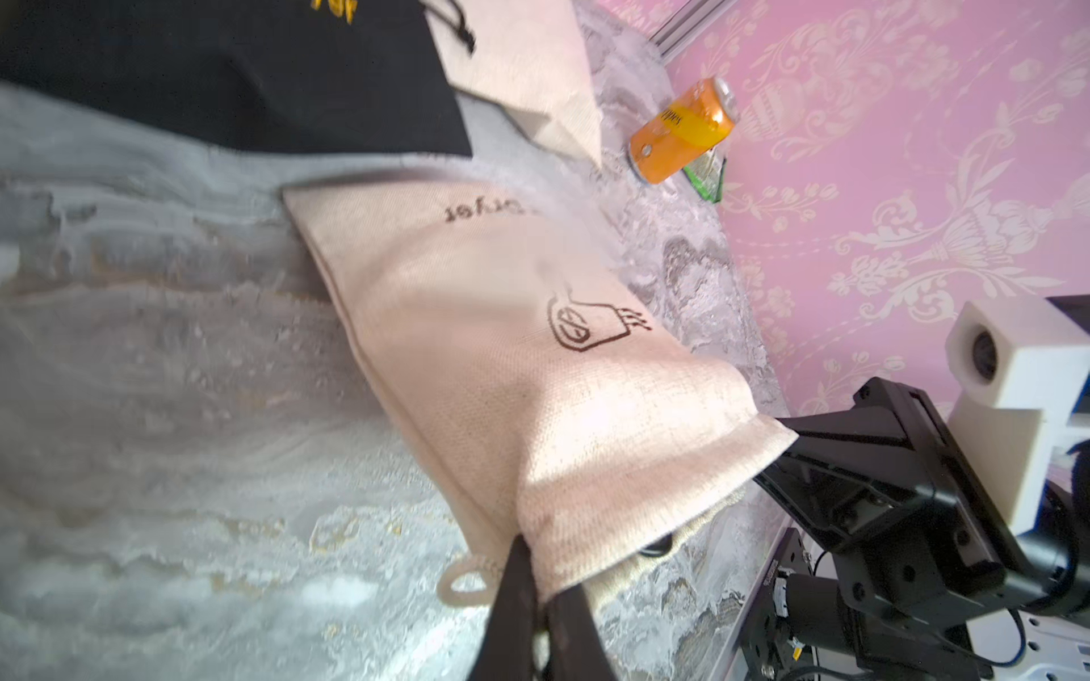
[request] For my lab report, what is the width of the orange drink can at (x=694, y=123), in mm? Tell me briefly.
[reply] Around 62 mm, I'd say.
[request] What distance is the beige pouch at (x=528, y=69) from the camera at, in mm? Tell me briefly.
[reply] Estimated at 290 mm.
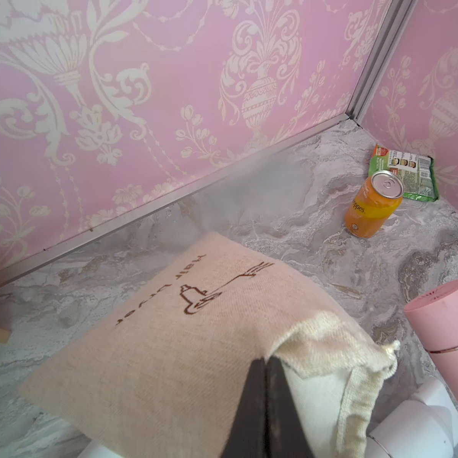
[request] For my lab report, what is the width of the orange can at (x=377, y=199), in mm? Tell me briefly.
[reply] Around 61 mm, I'd say.
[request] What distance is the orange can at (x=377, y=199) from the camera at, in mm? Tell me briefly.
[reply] Estimated at 403 mm.
